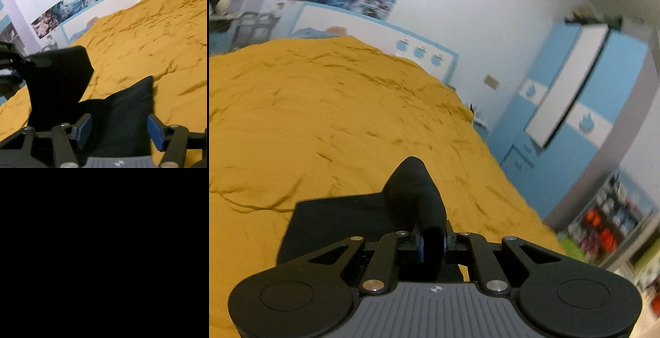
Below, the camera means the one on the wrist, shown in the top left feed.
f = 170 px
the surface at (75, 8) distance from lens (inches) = 83.2
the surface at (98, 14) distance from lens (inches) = 80.3
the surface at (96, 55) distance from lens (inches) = 44.2
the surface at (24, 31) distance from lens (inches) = 90.1
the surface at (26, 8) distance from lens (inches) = 89.2
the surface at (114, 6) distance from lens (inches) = 76.4
